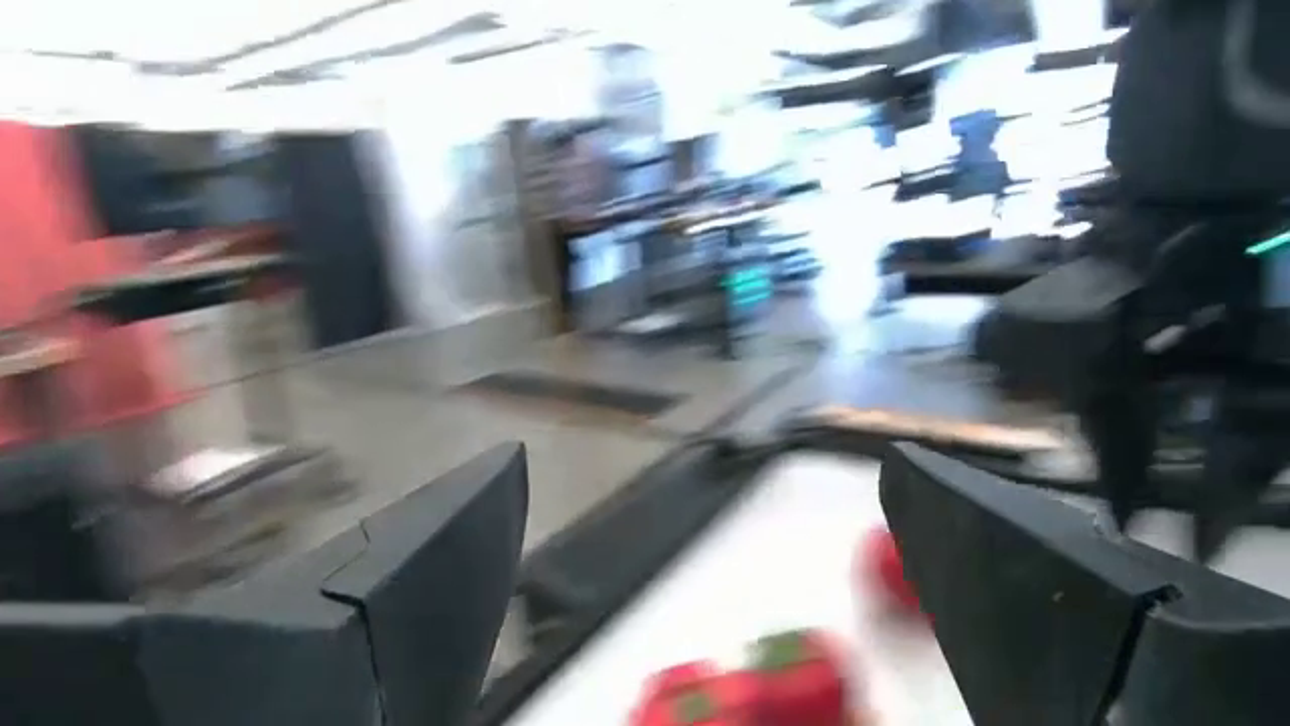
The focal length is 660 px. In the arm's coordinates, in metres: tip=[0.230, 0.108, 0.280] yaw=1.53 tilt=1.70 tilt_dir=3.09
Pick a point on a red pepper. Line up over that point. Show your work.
Red pepper: pixel (799, 668)
Going straight down, the gripper lands: below the image
Error right in the image ≈ 0.059 m
Error up in the image ≈ 0.230 m
Image right, in the arm's axes = (cos(yaw), sin(yaw)) = (cos(1.53), sin(1.53)) = (0.041, 0.999)
Image up, in the arm's axes = (-sin(yaw), cos(yaw)) = (-0.999, 0.041)
Move = error right × image right + error up × image up = 0.059 × (0.041, 0.999) + 0.230 × (-0.999, 0.041) = (-0.227, 0.068) m
New position = tip + move = (0.230, 0.108) + (-0.227, 0.068) = (0.003, 0.176) m
Length of the move = √((-0.227)² + 0.068²) = 0.237 m
Lined up before the move (within 0.02 m)? 0.237 ≥ 0.02, so no
